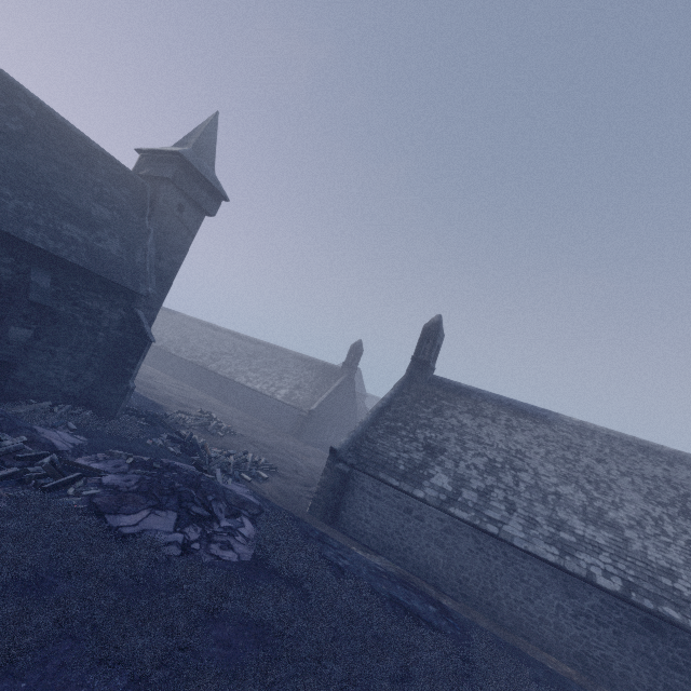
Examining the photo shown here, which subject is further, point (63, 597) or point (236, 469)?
point (236, 469)

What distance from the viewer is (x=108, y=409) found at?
57.7 feet

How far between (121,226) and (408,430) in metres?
18.7

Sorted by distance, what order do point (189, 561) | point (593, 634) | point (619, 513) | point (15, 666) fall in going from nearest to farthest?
point (15, 666) < point (189, 561) < point (593, 634) < point (619, 513)

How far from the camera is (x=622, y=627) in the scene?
37.4 ft

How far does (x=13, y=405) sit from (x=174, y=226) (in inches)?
494

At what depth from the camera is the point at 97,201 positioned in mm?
17422

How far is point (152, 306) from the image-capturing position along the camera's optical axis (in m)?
21.7

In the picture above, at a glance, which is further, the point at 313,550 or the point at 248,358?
the point at 248,358

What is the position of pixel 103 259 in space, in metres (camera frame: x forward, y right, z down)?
(16.67, -11.70, -4.14)

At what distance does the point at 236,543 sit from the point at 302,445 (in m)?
22.6

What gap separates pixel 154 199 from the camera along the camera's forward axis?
67.2 ft

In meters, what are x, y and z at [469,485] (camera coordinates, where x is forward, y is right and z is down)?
(15.31, 5.48, 6.20)

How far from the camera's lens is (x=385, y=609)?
10828 millimetres

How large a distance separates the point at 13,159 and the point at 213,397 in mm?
31057

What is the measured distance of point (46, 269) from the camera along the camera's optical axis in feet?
48.7

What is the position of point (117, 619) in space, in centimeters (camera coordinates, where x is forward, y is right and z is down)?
(633, -418, 501)

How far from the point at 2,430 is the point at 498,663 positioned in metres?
17.2

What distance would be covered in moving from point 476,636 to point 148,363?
5001 centimetres

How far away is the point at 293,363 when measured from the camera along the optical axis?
44.7 meters

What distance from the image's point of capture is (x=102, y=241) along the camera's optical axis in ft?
56.1

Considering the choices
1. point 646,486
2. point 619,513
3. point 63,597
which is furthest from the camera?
point 646,486

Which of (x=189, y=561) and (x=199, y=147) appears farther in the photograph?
(x=199, y=147)
